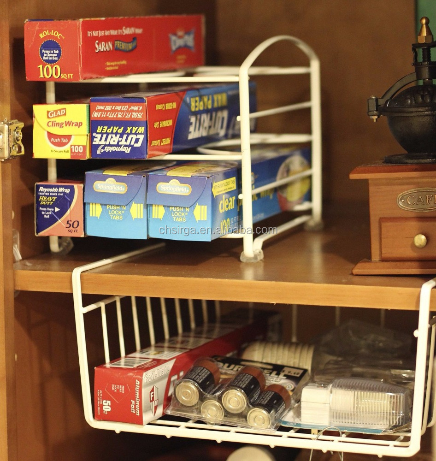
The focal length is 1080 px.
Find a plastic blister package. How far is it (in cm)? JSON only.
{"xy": [236, 392], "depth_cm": 95.0}
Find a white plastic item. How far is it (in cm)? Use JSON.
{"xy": [356, 404], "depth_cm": 94.0}
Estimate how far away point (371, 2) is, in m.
1.246
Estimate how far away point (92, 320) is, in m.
1.090
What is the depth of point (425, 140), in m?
0.931
